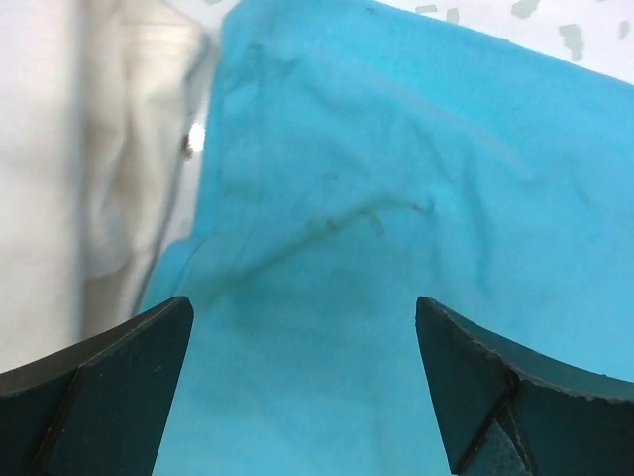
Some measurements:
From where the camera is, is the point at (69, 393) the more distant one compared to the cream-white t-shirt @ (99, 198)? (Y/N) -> N
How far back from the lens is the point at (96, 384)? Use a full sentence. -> Relative to the camera, the point at (96, 384) sits at a depth of 8.4 centimeters.
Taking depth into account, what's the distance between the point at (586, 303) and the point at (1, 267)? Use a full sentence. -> The point at (1, 267) lies at a distance from the point at (586, 303) of about 27.2 centimeters.
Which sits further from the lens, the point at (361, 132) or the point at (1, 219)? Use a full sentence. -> Between the point at (1, 219) and the point at (361, 132), the one lying at greater depth is the point at (361, 132).
